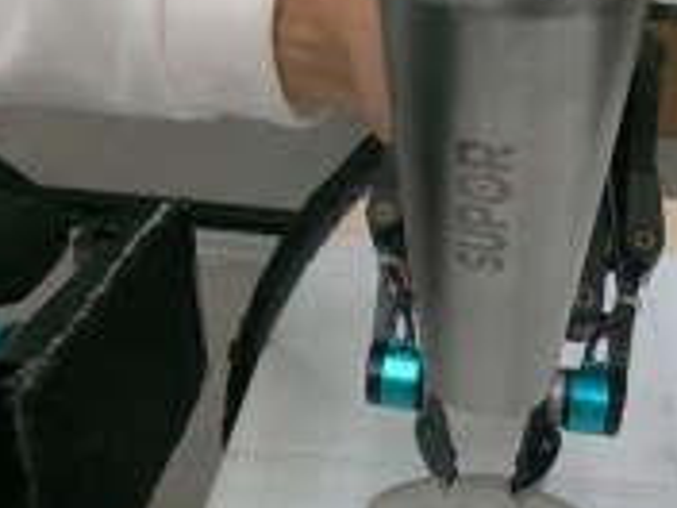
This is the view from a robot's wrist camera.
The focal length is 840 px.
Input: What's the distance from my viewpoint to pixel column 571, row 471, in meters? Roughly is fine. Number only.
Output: 0.44
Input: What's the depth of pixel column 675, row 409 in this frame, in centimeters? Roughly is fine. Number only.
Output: 47
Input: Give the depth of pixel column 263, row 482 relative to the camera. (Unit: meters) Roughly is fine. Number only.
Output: 0.45
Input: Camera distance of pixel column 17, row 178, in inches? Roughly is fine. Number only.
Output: 64
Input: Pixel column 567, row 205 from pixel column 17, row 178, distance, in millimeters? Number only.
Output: 1641
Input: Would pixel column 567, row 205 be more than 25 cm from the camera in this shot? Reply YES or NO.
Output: NO
